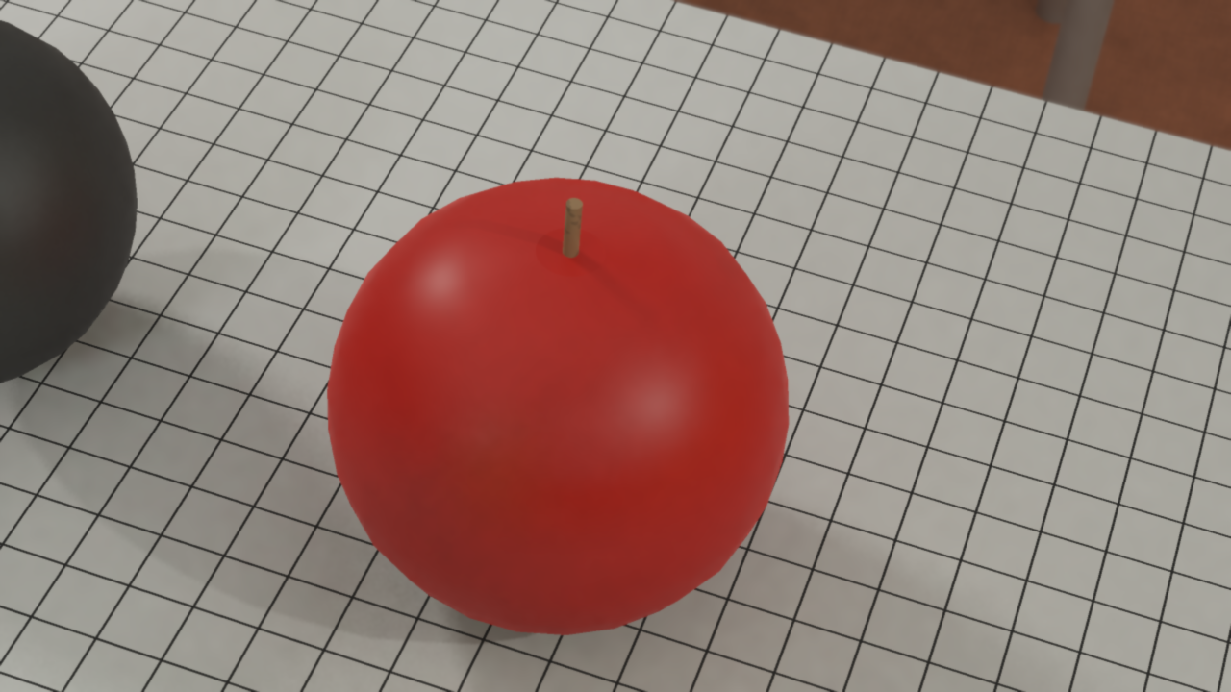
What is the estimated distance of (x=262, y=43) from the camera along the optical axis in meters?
0.51

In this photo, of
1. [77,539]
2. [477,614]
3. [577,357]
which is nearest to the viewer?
[577,357]

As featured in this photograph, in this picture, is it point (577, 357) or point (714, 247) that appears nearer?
point (577, 357)

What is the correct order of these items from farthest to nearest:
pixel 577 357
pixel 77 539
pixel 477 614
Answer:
pixel 77 539 → pixel 477 614 → pixel 577 357

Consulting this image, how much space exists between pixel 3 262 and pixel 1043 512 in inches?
7.38

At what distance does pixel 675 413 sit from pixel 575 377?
0.02 m

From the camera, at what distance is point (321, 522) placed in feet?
1.38

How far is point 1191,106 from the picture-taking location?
1890 millimetres

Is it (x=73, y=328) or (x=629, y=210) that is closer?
(x=629, y=210)

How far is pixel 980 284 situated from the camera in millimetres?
475

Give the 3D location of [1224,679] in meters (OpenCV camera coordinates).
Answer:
(0.104, 0.057, 0.411)

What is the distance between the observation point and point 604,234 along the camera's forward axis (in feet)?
1.23

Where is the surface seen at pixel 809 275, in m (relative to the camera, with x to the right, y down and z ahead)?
(0.038, -0.014, 0.473)

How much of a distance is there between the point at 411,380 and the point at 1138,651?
0.14 metres

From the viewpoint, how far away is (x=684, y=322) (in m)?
0.37

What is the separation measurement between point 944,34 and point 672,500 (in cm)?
160.9

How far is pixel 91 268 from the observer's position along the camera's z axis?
1.347ft

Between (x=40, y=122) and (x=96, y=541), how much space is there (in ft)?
0.24

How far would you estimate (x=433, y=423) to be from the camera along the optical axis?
1.195 ft

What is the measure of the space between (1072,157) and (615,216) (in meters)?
0.16

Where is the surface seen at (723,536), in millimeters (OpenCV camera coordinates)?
(17, 30, 380)

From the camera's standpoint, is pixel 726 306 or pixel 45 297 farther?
pixel 45 297

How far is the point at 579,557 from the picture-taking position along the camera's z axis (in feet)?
1.20
